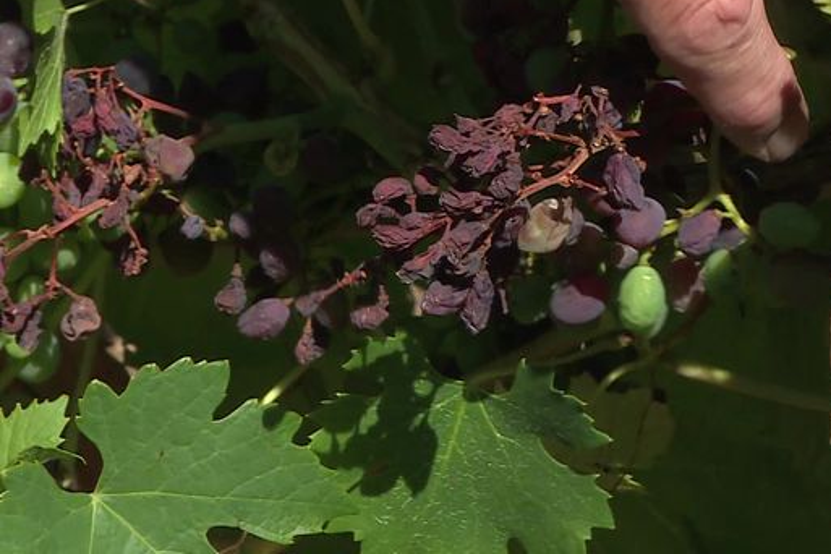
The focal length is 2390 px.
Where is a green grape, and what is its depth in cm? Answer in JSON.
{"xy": [642, 302], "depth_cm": 49.1}
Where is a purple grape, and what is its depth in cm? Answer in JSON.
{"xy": [579, 300], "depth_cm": 49.8}
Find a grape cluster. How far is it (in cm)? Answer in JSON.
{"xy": [541, 216], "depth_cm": 47.0}
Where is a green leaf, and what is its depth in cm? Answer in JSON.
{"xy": [46, 67], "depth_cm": 52.2}
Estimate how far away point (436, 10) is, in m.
0.586
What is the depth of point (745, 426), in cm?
60.8
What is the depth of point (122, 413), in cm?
52.2
